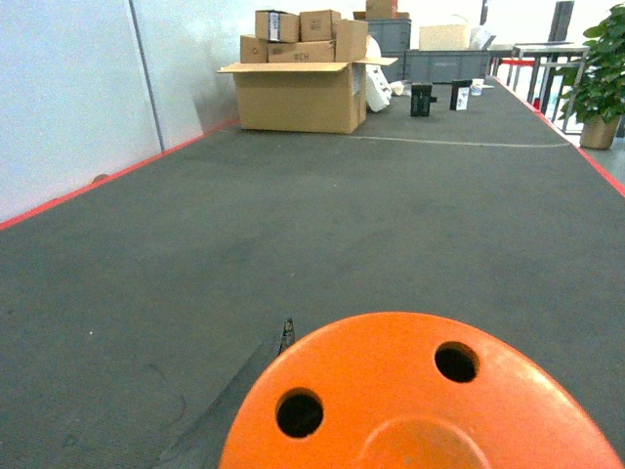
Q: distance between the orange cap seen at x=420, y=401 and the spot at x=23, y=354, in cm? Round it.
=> About 57 centimetres apart.
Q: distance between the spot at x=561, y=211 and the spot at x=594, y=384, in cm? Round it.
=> About 50 centimetres apart.
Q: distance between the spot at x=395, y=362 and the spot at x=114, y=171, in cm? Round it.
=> About 127 centimetres apart.
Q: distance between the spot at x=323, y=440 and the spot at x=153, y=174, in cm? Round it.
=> About 117 centimetres apart.
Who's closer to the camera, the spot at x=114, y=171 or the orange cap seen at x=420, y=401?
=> The closer one is the orange cap seen at x=420, y=401.
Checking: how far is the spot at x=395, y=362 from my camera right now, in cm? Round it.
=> It's roughly 8 centimetres from the lens.
